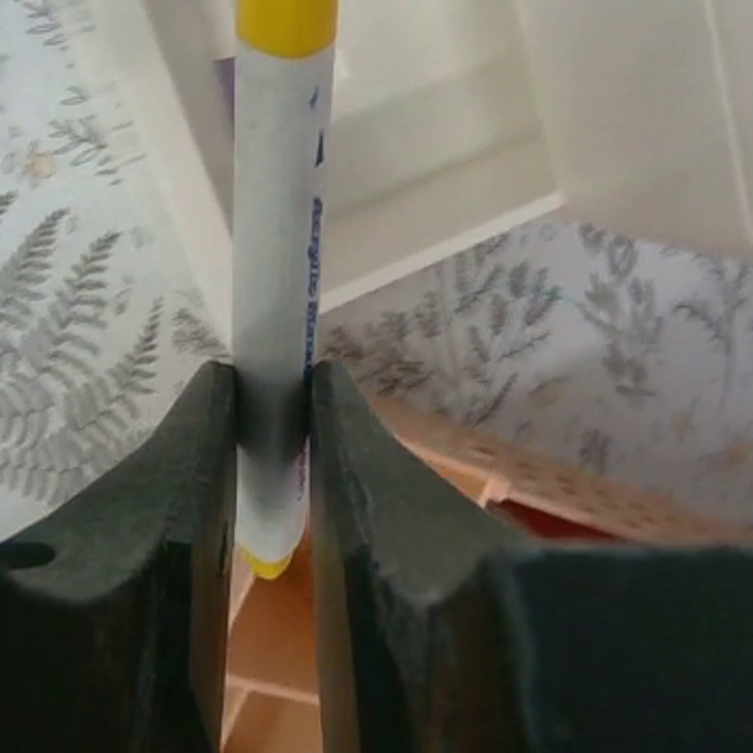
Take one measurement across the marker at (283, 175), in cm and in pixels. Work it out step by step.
True size ≈ 1.1 cm
Endpoints: (235, 173), (321, 177)
Apparent size = sqrt((321 - 235)^2 + (177 - 173)^2) = 86 px
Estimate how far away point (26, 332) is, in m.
0.321
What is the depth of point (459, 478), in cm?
28.4
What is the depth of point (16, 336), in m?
0.320
